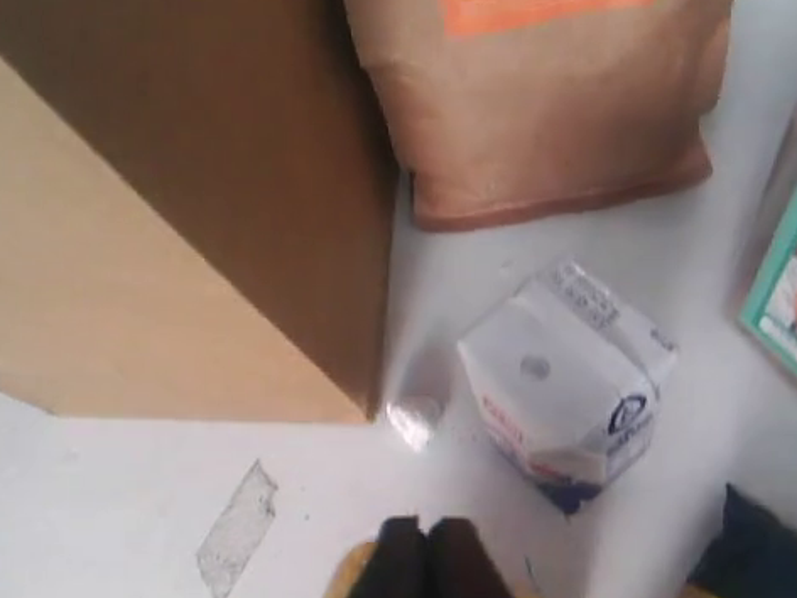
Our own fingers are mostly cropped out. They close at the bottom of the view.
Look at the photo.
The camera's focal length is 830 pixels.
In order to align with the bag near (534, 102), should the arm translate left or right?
right
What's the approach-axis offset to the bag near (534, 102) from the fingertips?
19.4 cm
